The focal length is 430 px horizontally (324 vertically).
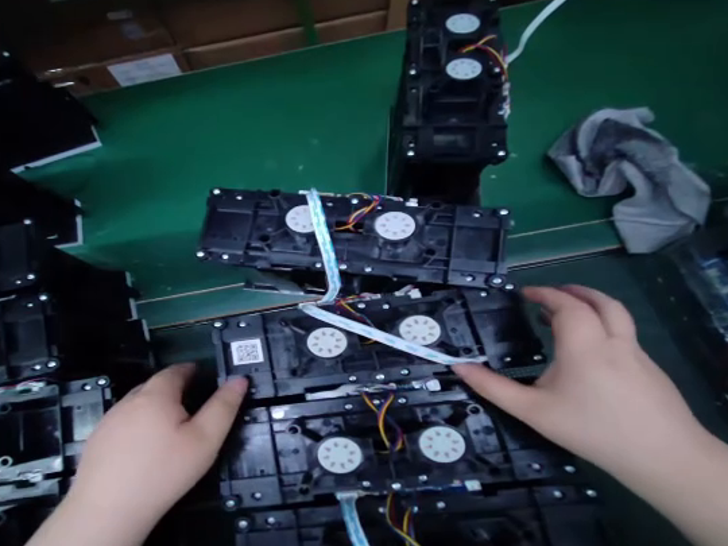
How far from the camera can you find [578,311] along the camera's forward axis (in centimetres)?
25.4

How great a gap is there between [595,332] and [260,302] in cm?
30.5

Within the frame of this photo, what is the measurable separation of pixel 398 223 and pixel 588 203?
0.313m

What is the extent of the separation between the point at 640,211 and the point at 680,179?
49 mm

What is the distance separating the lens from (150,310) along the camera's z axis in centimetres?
43.5

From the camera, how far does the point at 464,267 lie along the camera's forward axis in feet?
0.952

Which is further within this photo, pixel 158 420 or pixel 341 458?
pixel 341 458

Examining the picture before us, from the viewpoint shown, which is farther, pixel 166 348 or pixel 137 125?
pixel 137 125

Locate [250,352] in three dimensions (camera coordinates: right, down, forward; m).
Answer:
(-0.077, 0.071, 0.276)

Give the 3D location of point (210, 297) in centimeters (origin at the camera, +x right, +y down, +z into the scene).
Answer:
(-16.7, 3.5, 44.2)

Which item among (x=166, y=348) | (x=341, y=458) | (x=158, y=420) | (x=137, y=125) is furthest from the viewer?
(x=137, y=125)

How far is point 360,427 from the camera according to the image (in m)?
0.248

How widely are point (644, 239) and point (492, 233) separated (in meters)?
0.241

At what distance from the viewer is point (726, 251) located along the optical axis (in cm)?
42.5

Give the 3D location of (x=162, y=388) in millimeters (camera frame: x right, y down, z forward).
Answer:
(-116, 89, 227)

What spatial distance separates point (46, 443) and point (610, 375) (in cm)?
33.7

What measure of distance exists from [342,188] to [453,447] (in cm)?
35.5

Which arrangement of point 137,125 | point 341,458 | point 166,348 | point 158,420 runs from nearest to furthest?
point 158,420
point 341,458
point 166,348
point 137,125

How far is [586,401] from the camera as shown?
22.1 centimetres

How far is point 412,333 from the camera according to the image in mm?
256

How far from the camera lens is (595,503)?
0.261 metres

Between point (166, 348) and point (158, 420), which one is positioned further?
point (166, 348)

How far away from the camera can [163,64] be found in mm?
626
